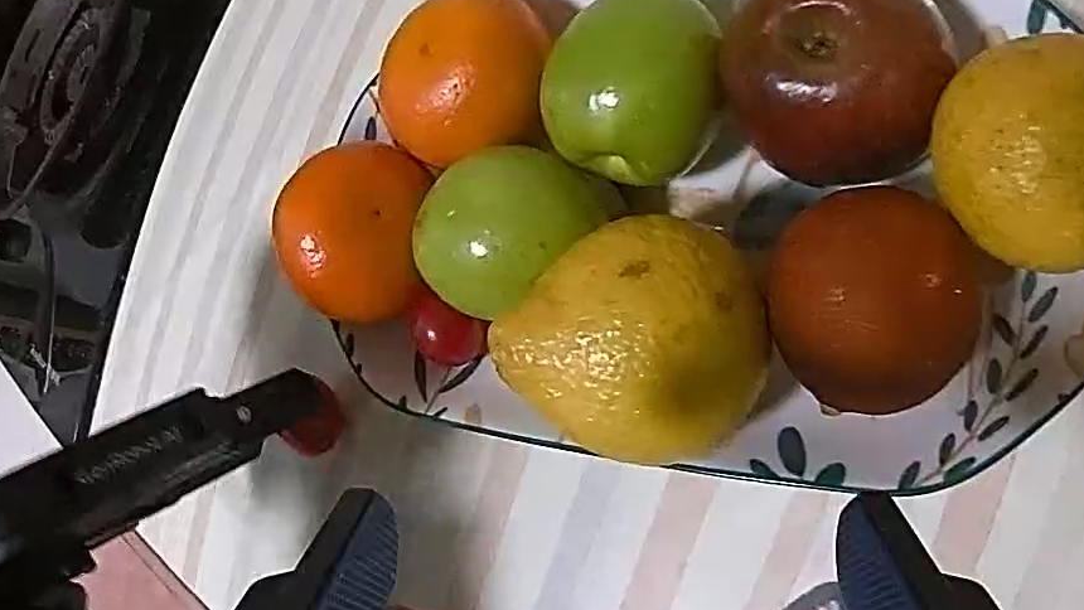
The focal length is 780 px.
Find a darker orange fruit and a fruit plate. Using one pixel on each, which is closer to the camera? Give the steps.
Darker orange fruit: pixel (342, 221), depth ≈ 23.8 cm
Fruit plate: pixel (1049, 334), depth ≈ 17.8 cm
Comparison: 17.8 < 23.8
Answer: fruit plate
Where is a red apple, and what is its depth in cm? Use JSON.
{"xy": [840, 56], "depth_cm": 17.1}
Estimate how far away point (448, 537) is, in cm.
26.9
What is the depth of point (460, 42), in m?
0.232
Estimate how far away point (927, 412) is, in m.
0.191
